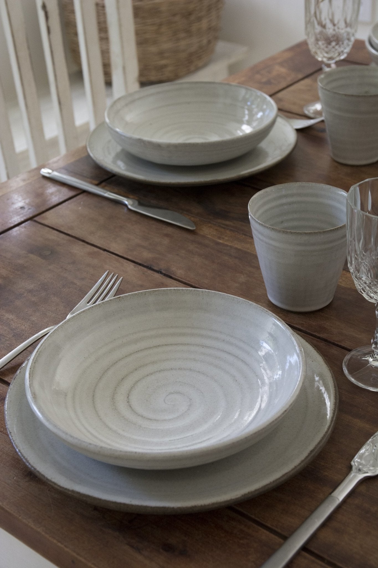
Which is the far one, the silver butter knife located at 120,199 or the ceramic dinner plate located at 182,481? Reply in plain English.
My answer is the silver butter knife.

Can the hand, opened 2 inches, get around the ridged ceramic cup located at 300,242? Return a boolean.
false

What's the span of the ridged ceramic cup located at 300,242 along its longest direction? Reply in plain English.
It's about 4.8 inches long.

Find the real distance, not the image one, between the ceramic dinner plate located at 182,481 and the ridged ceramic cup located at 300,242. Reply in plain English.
Somewhere around 10.3 inches.

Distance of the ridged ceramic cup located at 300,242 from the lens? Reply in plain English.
Around 34.6 inches.

